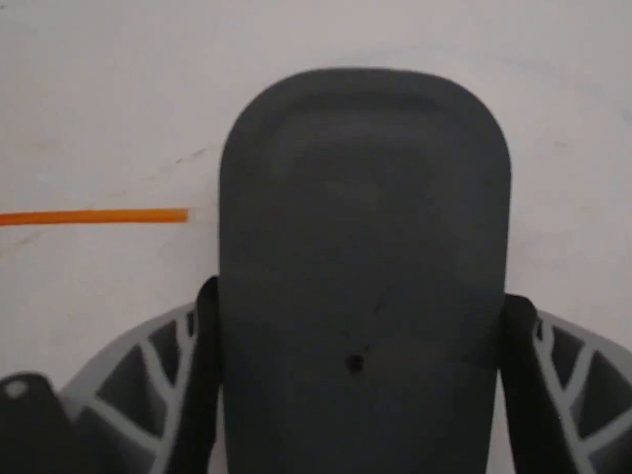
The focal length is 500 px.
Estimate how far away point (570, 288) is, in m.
0.129
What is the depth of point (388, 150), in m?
0.094
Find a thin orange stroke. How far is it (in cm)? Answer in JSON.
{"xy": [61, 217], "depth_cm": 10.7}
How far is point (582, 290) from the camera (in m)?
0.130
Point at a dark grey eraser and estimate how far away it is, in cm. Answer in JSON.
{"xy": [364, 325], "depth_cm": 9.8}
